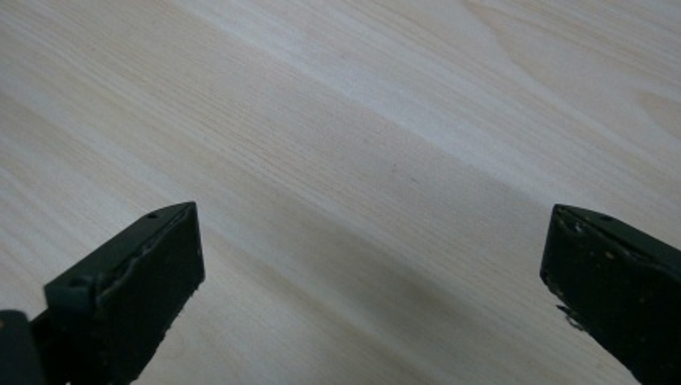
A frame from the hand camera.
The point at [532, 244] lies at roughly 14 centimetres from the camera.
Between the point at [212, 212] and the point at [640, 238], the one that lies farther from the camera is the point at [212, 212].
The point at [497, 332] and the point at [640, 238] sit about 8 centimetres from each other.
